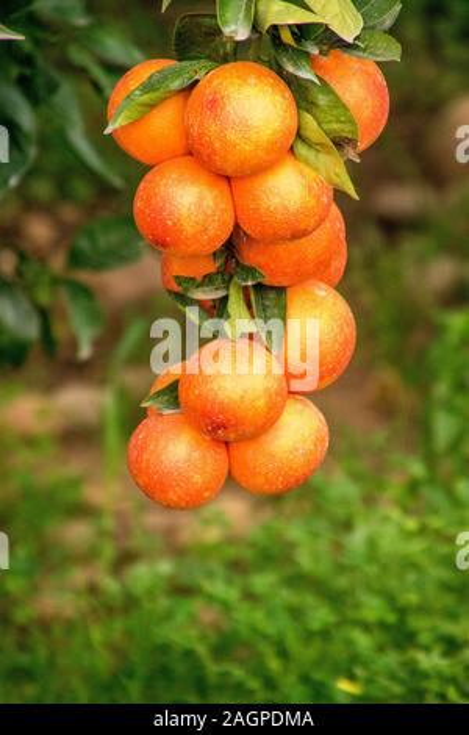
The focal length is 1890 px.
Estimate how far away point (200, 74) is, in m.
1.252
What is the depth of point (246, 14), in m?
1.242
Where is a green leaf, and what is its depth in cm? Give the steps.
Position in the image: (158, 91)
Opposite edges: (105, 130), (207, 60)
Apparent size = sqrt((207 - 105)^2 + (130 - 60)^2) = 124 px
Real size ≈ 8.2 cm
Depth = focal length * real size / apparent size = 1890 * 8.2 / 124 = 125.0 cm
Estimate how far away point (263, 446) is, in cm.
128.2
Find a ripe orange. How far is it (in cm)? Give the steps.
Position in the image: (241, 119)
Opposite edges: (210, 169), (271, 71)
Apparent size = sqrt((271 - 210)^2 + (169 - 71)^2) = 115 px
Real size ≈ 7.4 cm
Depth = focal length * real size / apparent size = 1890 * 7.4 / 115 = 121.6 cm
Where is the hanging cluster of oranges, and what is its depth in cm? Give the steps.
Position in the image: (268, 236)
Opposite edges: (236, 480), (255, 64)
Apparent size = sqrt((255 - 236)^2 + (480 - 64)^2) = 416 px
Real size ≈ 27.8 cm
Depth = focal length * real size / apparent size = 1890 * 27.8 / 416 = 126.3 cm
